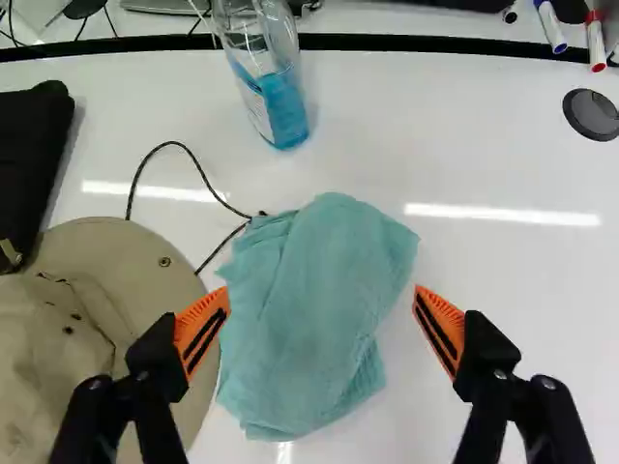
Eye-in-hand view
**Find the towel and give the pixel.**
(310, 320)

